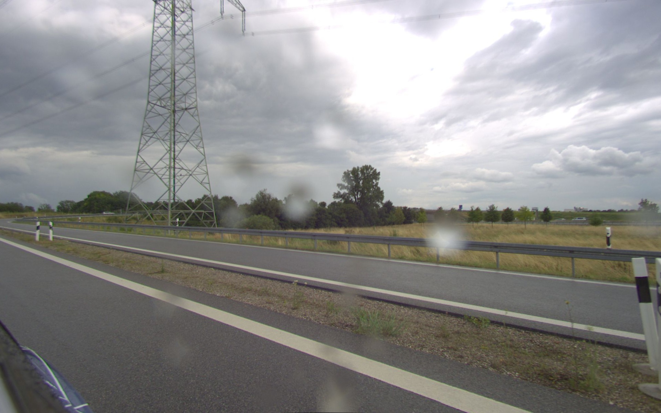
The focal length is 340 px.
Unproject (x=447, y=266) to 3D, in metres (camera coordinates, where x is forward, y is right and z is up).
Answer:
(11.25, 3.99, -1.94)

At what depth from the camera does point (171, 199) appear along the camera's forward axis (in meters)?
51.3

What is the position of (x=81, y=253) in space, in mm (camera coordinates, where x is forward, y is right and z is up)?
(13910, -9867, -1889)

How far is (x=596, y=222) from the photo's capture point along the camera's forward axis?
7418cm

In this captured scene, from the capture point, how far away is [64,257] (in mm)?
11722

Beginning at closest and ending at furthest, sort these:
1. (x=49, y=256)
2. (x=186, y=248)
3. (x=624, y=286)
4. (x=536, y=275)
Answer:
(x=624, y=286) < (x=536, y=275) < (x=49, y=256) < (x=186, y=248)

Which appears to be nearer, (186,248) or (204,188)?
(186,248)

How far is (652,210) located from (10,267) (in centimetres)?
8998

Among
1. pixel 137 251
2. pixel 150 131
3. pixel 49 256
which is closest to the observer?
pixel 49 256

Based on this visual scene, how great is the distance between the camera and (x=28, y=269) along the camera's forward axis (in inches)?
364

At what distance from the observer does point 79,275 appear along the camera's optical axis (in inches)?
326

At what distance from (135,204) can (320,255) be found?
49632mm

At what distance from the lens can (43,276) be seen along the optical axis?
26.8ft

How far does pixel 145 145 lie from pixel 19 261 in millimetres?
48681

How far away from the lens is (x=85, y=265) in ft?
32.7

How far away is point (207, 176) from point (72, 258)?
4893 centimetres

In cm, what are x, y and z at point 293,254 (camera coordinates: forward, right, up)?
(1363, -127, -191)

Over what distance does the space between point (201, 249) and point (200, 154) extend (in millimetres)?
47438

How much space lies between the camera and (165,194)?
5125 cm

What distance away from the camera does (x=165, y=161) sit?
5258 centimetres

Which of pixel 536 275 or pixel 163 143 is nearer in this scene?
pixel 536 275

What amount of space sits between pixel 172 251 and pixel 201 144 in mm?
48018

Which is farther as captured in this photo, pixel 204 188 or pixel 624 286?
pixel 204 188
